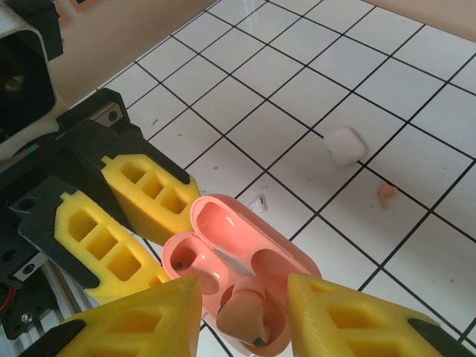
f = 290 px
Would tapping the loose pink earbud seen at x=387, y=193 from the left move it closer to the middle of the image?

no

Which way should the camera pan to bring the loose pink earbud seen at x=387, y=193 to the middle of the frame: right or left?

right

